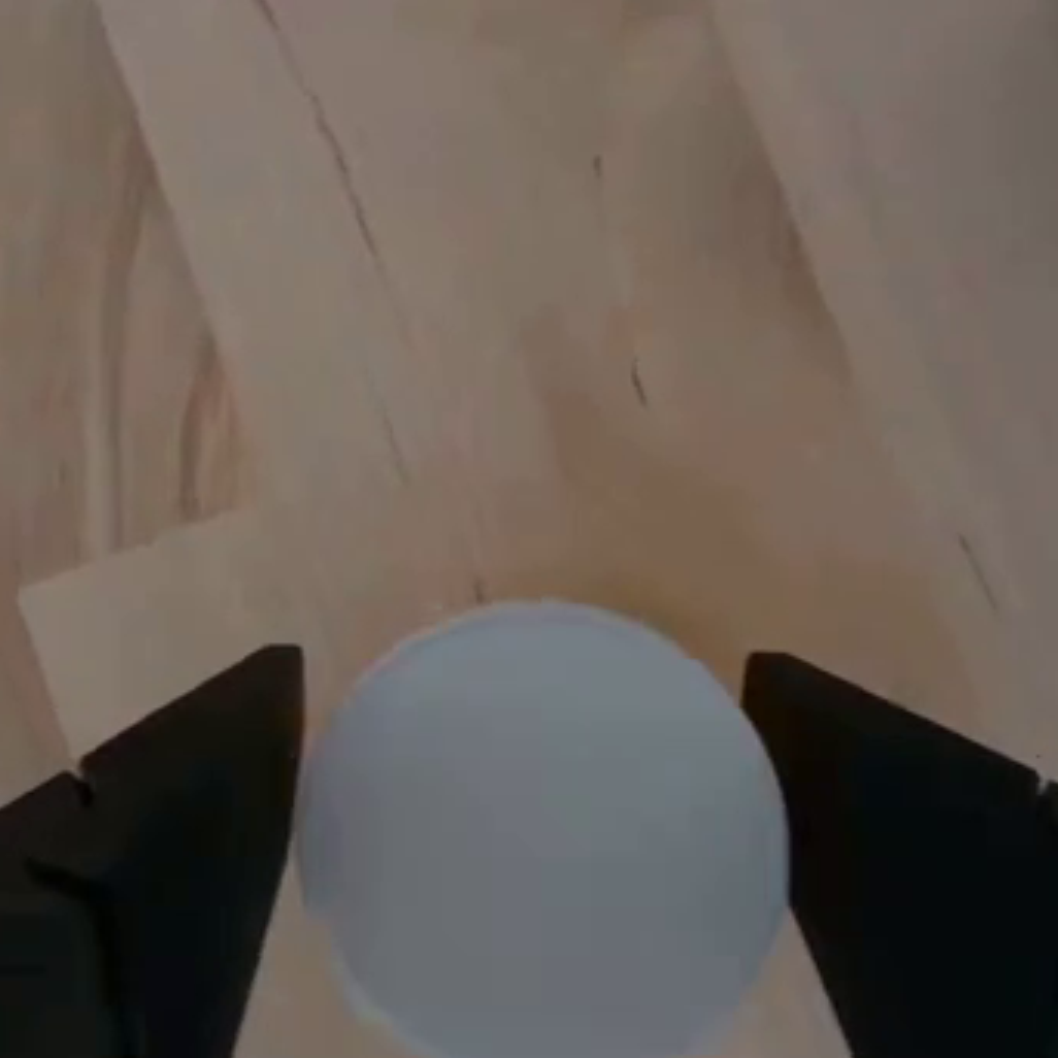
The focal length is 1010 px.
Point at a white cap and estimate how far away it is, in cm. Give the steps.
Location: (536, 849)
Endpoints: (295, 839), (787, 839)
Size in pixels = 787 - 295 = 492 px
True size ≈ 4.6 cm
Distance = focal length · true size / size in pixels = 1010 · 4.6 / 492 = 9.4 cm
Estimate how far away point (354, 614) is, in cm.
16.2
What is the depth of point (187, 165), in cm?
16.7
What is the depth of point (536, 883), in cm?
9.1
